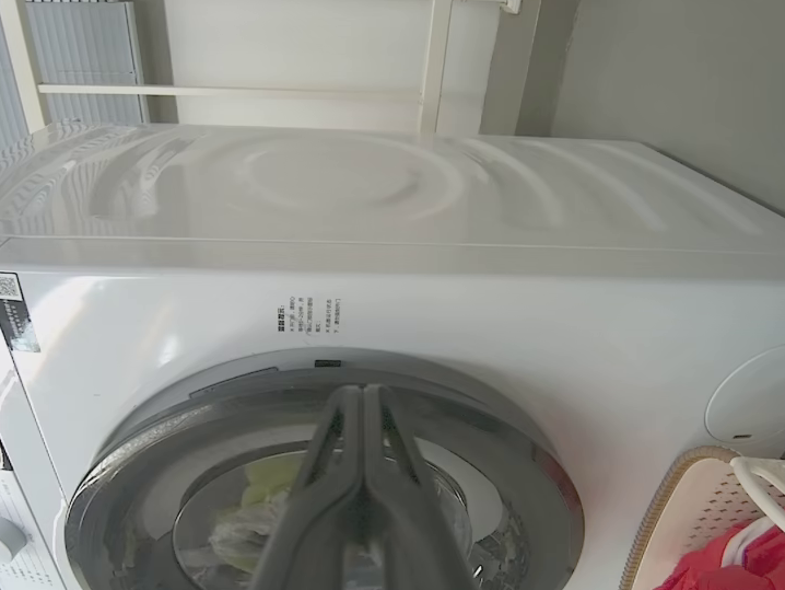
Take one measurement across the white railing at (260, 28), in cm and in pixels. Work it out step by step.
True span: about 71.9 cm
Edges: (3, 28), (448, 28)
Apparent span = 448 - 3 = 445 px
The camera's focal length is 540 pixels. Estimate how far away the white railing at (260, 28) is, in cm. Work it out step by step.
Distance from the camera = focal length * true span / apparent span = 540 * 71.9 / 445 = 87.2 cm
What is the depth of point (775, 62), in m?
0.48
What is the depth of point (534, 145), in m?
0.65
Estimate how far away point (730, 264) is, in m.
0.39
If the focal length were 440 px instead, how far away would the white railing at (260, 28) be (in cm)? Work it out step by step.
Distance from the camera = focal length * true span / apparent span = 440 * 71.9 / 445 = 71.1 cm
